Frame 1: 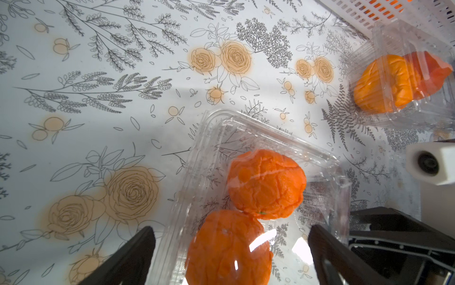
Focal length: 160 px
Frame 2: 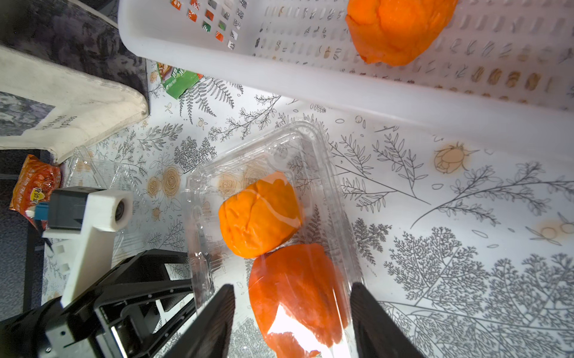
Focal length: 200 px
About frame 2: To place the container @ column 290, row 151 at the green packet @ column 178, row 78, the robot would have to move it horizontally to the left in the image.
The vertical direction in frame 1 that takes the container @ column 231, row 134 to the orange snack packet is up.
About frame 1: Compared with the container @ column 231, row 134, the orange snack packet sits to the right in the photo.
